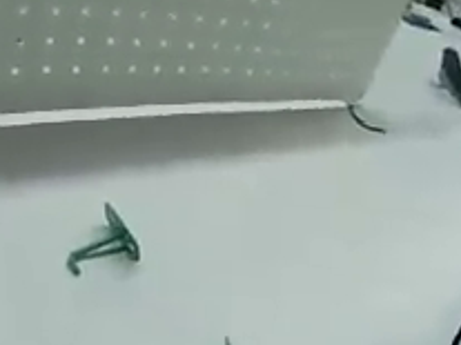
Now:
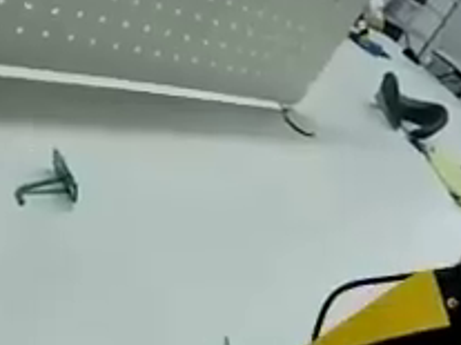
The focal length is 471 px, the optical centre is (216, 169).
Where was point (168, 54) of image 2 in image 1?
[217, 68]
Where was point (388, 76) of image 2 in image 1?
[448, 52]
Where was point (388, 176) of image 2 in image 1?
out of view
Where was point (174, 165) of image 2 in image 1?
[244, 193]
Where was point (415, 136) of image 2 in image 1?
out of view
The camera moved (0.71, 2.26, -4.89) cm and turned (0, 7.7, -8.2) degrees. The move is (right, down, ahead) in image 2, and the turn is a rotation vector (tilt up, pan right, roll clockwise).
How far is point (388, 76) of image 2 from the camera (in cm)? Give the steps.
Match in image 1: (448, 52)
Lens distortion: too large to triangulate
Estimated depth ≈ 89.9 cm
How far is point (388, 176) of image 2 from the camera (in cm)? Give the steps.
Match in image 1: out of view, so can't triangulate
Estimated depth ≈ 68.7 cm
